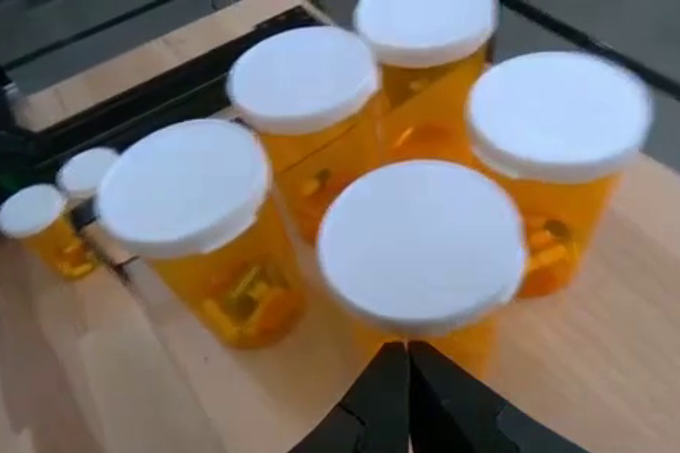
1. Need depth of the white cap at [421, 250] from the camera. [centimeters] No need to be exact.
11 cm
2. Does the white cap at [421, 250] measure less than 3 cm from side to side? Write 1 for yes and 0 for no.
0
